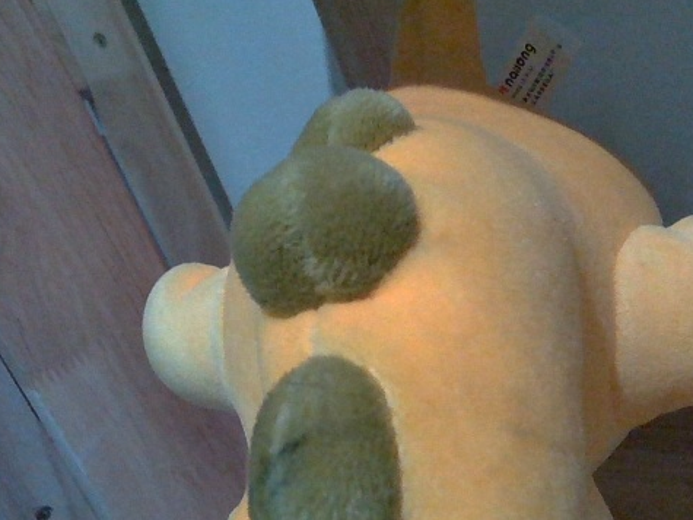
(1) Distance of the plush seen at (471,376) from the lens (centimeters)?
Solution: 6.5 cm.
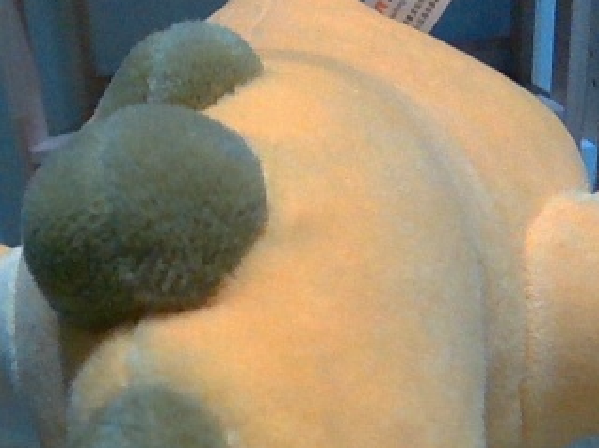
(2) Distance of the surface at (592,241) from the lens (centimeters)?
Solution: 13.2 cm.
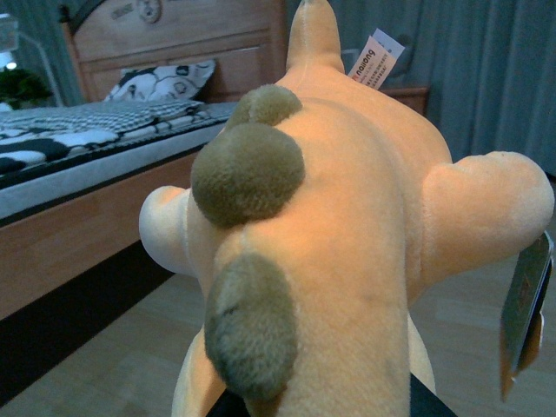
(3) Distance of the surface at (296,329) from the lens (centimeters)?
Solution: 6.1 cm.
